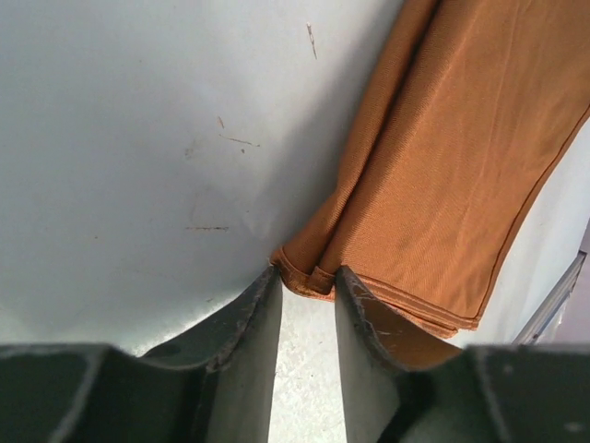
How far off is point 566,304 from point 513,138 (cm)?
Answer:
around 60.5 centimeters
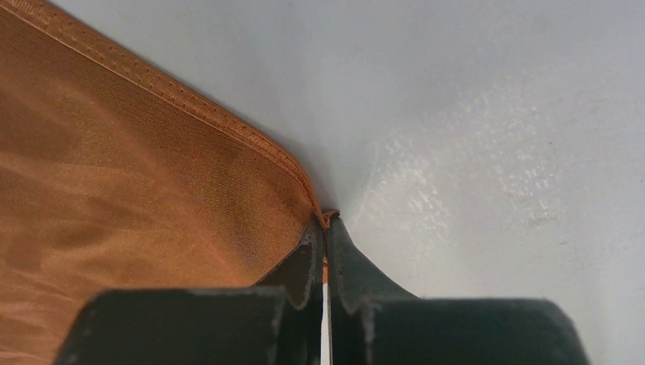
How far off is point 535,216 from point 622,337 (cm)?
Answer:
around 14.5 centimeters
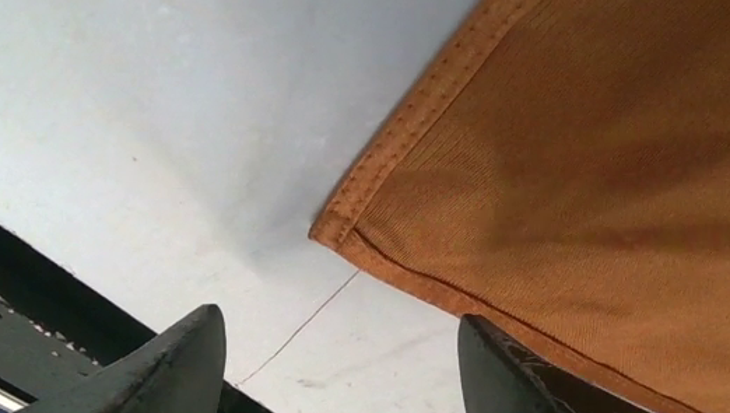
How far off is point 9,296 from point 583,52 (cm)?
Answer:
around 16.8 centimeters
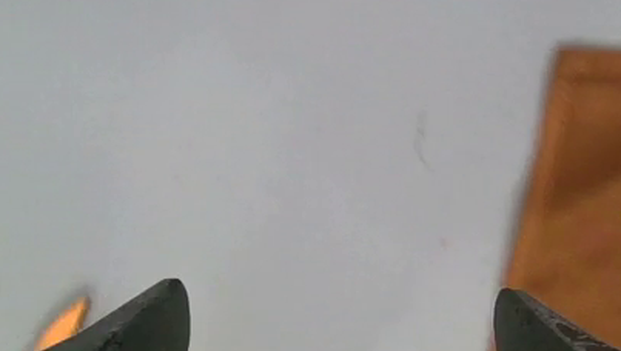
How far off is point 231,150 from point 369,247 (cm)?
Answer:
around 6.1 centimeters
